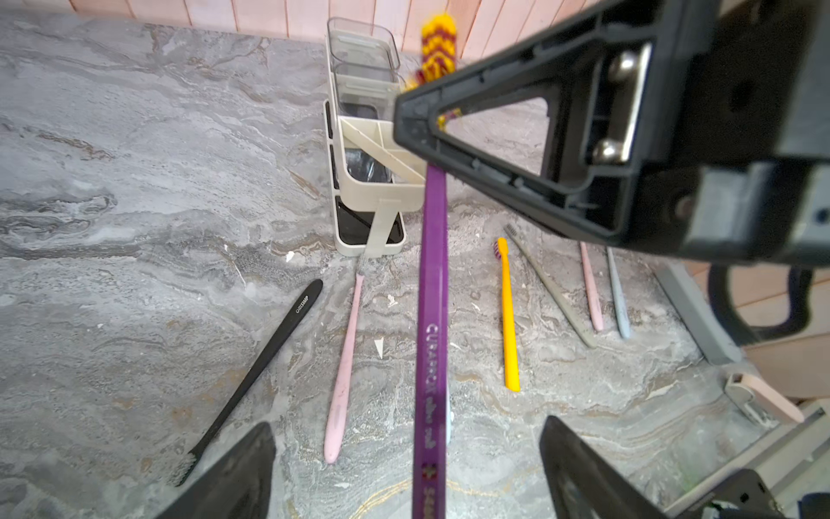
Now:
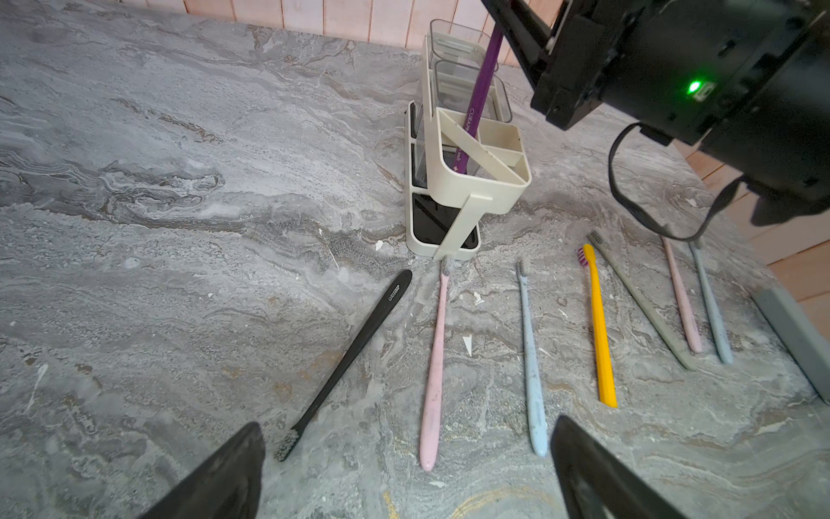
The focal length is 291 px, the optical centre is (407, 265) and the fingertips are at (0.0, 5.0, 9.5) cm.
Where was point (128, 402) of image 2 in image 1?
[5, 448]
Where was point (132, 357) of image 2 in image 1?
[9, 401]
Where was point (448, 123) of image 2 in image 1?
[350, 130]
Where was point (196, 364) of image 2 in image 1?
[84, 400]
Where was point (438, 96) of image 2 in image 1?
[342, 100]
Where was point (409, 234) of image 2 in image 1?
[332, 238]
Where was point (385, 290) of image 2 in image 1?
[294, 302]
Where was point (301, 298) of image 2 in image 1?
[204, 319]
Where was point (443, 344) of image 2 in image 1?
[353, 348]
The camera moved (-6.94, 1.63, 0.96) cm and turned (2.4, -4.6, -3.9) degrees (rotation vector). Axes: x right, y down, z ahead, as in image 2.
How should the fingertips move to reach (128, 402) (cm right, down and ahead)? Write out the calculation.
Match in image 1: (5, 448)
Lens distortion: small
Corrected for the turn = (5, 448) rotated by (-2.4, 4.6, 3.9) degrees = (48, 421)
Disparity in x = 48 - 128 = -80 px
Pixels from centre = 48 - 407 = -359 px
Depth = (focal length × move right - pixels from centre × move ahead) / disparity = (291 × (-6.94) - (-359) × 0.96) / (-80) = (-2019.54 - (-344.64)) / (-80) = -1674.9 / (-80) = 20.9 cm
Right of the camera ≈ -20.1 cm
Down from the camera ≈ 9.2 cm
From the fingertips = (right, down, depth) - fingertips = (-20.1, 9.2, 20.9) - (0.0, 5.0, 9.5) = (-20.1, 4.2, 11.4) cm
Would the fingertips close on that exact spot? no
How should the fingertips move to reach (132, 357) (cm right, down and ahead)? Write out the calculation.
Match in image 1: (9, 401)
Lens distortion: small
Corrected for the turn = (9, 401) rotated by (-2.4, 4.6, 3.9) degrees = (56, 377)
Disparity in x = 56 - 132 = -76 px
Pixels from centre = 56 - 407 = -351 px
Depth = (focal length × move right - pixels from centre × move ahead) / disparity = (291 × (-6.94) - (-351) × 0.96) / (-76) = (-2019.54 - (-336.96)) / (-76) = -1682.58 / (-76) = 22.1 cm
Right of the camera ≈ -20.9 cm
Down from the camera ≈ 6.5 cm
From the fingertips = (right, down, depth) - fingertips = (-20.9, 6.5, 22.1) - (0.0, 5.0, 9.5) = (-20.9, 1.5, 12.6) cm
Would the fingertips close on that exact spot? no
